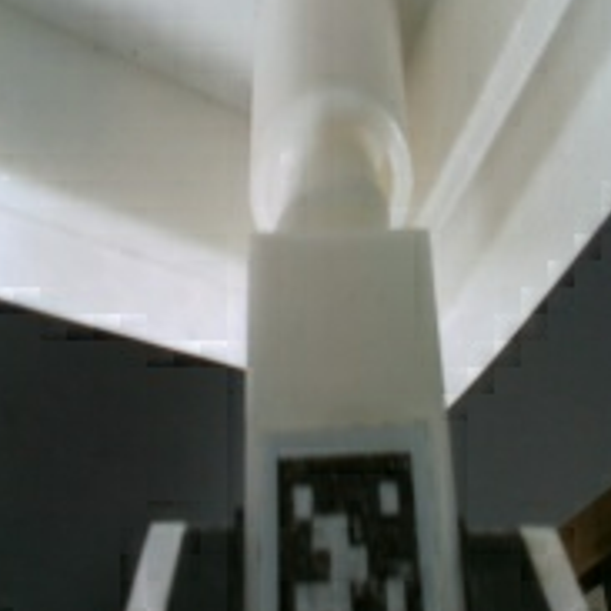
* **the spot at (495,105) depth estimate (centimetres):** 9.4
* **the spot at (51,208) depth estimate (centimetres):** 10.7
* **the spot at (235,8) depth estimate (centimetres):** 11.5
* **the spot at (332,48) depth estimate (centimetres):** 9.9
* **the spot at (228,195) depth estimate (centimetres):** 12.0
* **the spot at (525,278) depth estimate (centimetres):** 12.1
